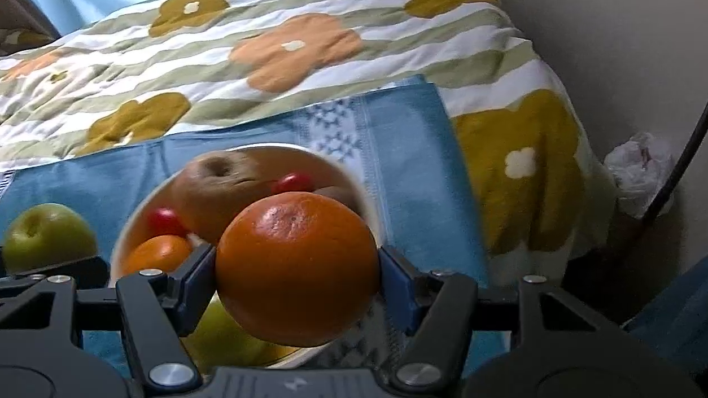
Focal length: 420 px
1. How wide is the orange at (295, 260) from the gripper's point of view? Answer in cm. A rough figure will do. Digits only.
5
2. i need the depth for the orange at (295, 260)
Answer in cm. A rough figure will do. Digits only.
12
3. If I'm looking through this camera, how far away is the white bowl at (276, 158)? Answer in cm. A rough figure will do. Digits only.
35
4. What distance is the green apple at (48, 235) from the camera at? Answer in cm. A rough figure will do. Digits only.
17
